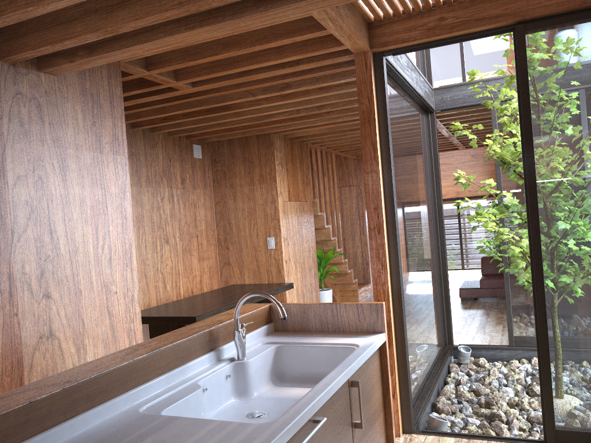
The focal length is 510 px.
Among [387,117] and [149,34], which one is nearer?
[149,34]

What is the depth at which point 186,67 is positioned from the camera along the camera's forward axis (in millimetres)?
3304

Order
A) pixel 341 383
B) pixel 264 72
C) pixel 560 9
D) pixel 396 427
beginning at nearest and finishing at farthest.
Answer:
pixel 341 383, pixel 560 9, pixel 396 427, pixel 264 72

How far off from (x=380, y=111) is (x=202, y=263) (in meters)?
3.19

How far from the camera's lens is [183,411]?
5.29 feet

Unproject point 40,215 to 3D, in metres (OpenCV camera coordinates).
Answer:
(-1.18, -0.04, 2.29)

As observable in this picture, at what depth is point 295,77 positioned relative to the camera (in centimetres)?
346

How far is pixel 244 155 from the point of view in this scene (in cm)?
572

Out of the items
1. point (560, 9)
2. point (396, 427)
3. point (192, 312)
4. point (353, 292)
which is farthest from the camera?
point (353, 292)

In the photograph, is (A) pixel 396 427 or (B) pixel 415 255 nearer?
(A) pixel 396 427

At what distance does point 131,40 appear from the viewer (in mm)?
2126

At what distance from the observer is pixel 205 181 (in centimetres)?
578

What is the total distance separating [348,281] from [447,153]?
3.56 m

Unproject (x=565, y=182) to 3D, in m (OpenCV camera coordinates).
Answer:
(1.37, -0.22, 2.68)

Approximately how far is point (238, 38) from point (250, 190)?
295 centimetres

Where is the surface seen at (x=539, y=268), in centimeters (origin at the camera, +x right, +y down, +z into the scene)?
(126, 23, 272)

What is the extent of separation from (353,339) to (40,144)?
1651mm

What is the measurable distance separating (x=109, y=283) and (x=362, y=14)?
2.01 m

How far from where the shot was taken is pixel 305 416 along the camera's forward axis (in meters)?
1.41

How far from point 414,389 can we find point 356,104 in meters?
2.39

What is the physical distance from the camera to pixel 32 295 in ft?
7.31

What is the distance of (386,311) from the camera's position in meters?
3.04

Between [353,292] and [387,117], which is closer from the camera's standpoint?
[387,117]
